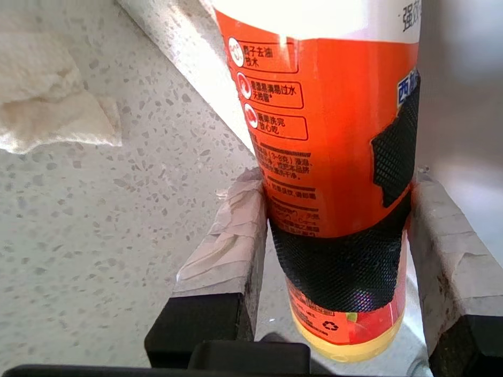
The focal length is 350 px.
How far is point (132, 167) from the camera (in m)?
0.190
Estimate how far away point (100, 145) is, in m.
0.179
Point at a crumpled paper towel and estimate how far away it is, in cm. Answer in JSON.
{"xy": [24, 101], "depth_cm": 14.4}
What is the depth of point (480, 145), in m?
0.196
